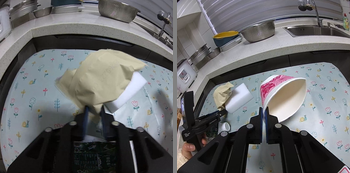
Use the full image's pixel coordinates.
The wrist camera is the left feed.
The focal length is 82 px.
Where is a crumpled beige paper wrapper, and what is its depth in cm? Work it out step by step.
Location: (100, 78)
Edge pixels: (85, 58), (119, 96)
Apparent span = √((119 - 85)² + (96 - 58)²) = 51 px
Actual span ≈ 6.5 cm
Depth = focal length × actual span / apparent span = 82 × 6.5 / 51 = 10.5 cm
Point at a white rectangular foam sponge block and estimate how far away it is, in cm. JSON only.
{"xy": [131, 93], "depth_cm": 12.8}
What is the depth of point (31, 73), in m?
0.164
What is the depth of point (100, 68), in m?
0.096
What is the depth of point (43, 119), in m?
0.115
